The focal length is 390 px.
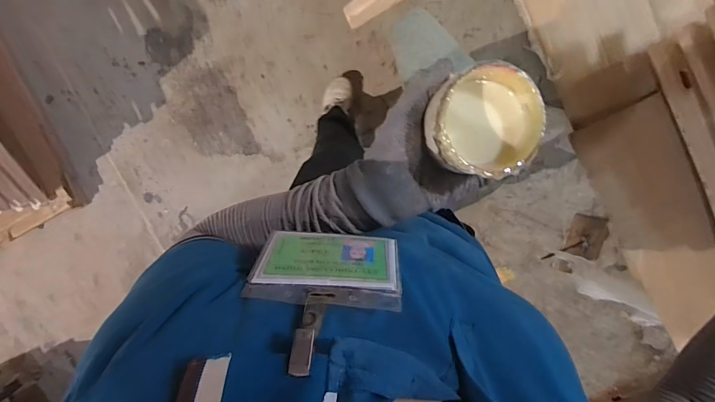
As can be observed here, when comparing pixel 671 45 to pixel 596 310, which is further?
pixel 596 310

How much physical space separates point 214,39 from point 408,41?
1.312 meters

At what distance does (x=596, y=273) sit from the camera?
0.866m

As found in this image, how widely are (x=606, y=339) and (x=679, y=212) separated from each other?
39.55 inches

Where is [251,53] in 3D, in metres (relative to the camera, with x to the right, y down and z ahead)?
(-0.379, -0.532, 1.395)

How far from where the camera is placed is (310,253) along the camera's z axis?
28.4cm

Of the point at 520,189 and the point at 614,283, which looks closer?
the point at 614,283

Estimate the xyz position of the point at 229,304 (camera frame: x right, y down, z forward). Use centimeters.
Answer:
(-7.8, 6.3, 23.7)

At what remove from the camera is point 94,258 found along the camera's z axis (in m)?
1.629

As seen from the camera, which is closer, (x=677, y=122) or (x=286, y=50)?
(x=677, y=122)

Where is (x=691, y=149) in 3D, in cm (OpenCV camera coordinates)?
(50.4, -7.7, 58.7)

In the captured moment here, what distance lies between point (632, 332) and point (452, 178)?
1.498m

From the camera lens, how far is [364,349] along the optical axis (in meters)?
0.215

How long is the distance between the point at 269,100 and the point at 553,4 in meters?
1.002

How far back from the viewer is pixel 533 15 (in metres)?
0.625

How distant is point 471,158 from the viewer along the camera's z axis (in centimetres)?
31.0

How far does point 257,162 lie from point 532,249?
105.9 cm

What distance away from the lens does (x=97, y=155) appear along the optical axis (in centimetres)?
150.3

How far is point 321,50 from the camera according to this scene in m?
1.363

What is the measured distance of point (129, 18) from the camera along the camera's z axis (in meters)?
1.443

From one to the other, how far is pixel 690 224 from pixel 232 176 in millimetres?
1286

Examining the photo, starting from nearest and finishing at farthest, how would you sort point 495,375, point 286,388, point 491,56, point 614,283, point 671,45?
point 286,388
point 495,375
point 671,45
point 614,283
point 491,56

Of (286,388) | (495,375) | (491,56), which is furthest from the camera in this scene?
(491,56)
